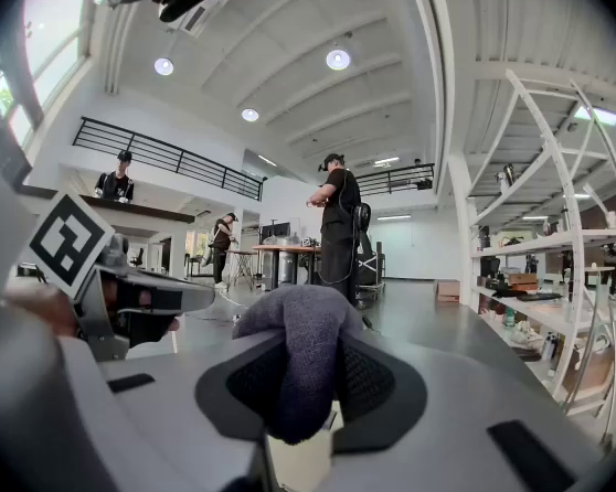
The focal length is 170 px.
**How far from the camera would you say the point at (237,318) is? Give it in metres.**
Around 1.44 meters

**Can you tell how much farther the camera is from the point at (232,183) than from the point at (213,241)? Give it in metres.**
Around 2.21 meters

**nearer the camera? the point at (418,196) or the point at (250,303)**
The point at (250,303)

